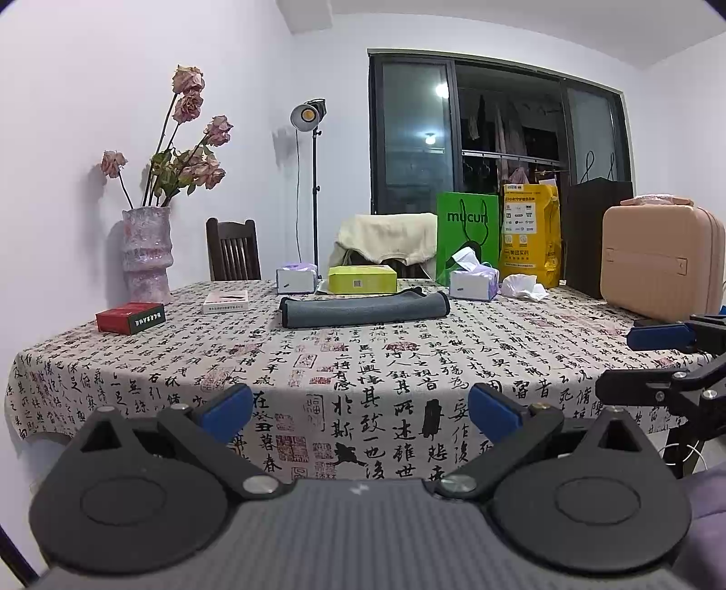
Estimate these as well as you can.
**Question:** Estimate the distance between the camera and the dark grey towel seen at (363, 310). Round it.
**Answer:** about 0.56 meters

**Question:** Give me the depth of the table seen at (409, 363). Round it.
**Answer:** about 0.39 meters

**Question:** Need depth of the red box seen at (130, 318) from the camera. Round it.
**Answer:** about 0.49 meters

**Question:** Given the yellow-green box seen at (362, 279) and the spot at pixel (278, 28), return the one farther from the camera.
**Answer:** the spot at pixel (278, 28)

